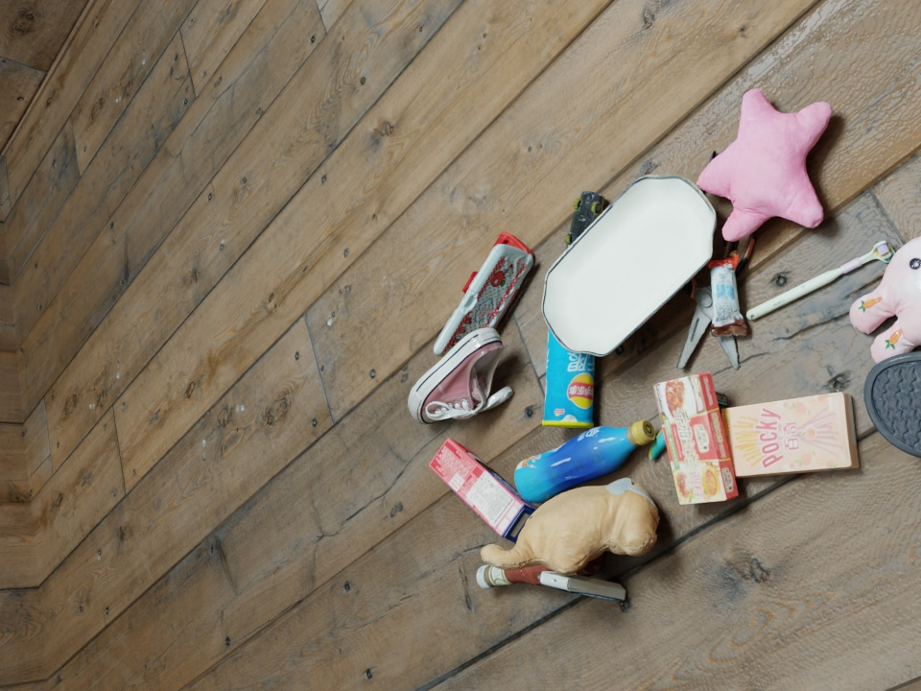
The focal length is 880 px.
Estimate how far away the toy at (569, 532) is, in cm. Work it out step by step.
Endpoints: (480, 557), (658, 509)
Physical size ≈ 23.3 cm
Size in the image = √((658 - 480)² + (557 - 509)²) = 184 px
Depth = focal length · physical size / size in the image = 880 · 23.3 / 184 = 111.4 cm
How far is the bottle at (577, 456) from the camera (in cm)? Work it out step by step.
Endpoints: (516, 490), (652, 426)
Physical size ≈ 20.2 cm
Size in the image = √((652 - 516)² + (490 - 426)²) = 150 px
Depth = focal length · physical size / size in the image = 880 · 20.2 / 150 = 118.5 cm
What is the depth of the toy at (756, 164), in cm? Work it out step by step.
Endpoints: (750, 90), (749, 235)
Physical size ≈ 17.7 cm
Size in the image = √((750 - 749)² + (235 - 90)²) = 145 px
Depth = focal length · physical size / size in the image = 880 · 17.7 / 145 = 107.4 cm
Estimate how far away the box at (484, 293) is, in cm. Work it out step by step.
Endpoints: (514, 235), (439, 356)
Physical size ≈ 21.6 cm
Size in the image = √((514 - 439)² + (356 - 235)²) = 142 px
Depth = focal length · physical size / size in the image = 880 · 21.6 / 142 = 133.9 cm
